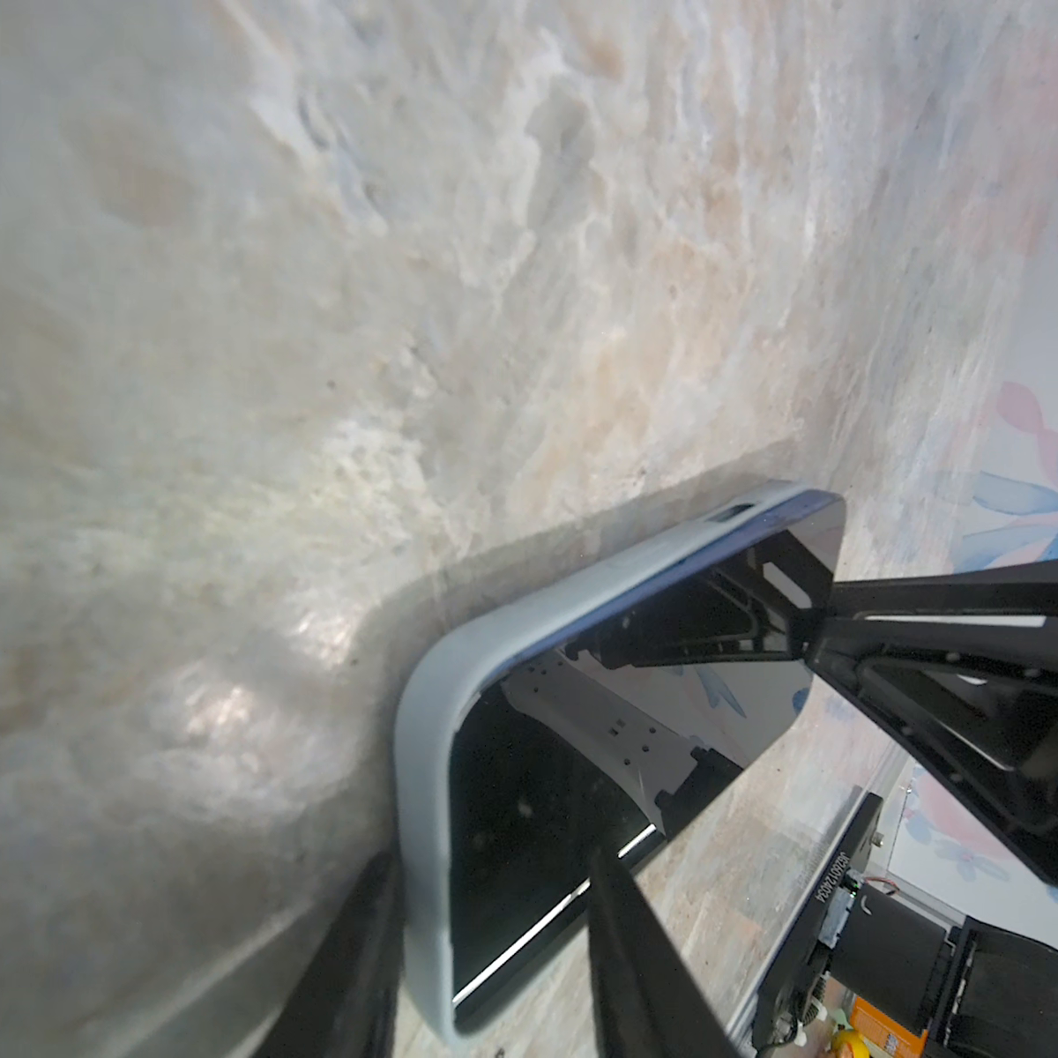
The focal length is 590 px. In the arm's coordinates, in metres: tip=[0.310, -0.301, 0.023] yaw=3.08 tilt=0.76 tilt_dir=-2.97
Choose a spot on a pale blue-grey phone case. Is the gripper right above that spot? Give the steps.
Pale blue-grey phone case: pixel (422, 733)
Spot straight below the gripper: (484, 880)
Error right in the image: about -0.008 m
Error up in the image: about 0.028 m
Image right, in the arm's axes = (cos(yaw), sin(yaw)) = (cos(3.08), sin(3.08)) = (-0.998, 0.062)
Image up, in the arm's axes = (-sin(yaw), cos(yaw)) = (-0.062, -0.998)
Move = error right * image right + error up * image up = -0.008 * (-0.998, 0.062) + 0.028 * (-0.062, -0.998) = (0.006, -0.028) m
New position = tip + move = (0.310, -0.301) + (0.006, -0.028) = (0.316, -0.329) m
Distance to move = sqrt(0.006^2 + (-0.028)^2) = 0.029 m
Lined up (within 0.02 m)? 0.029 >= 0.02, so no
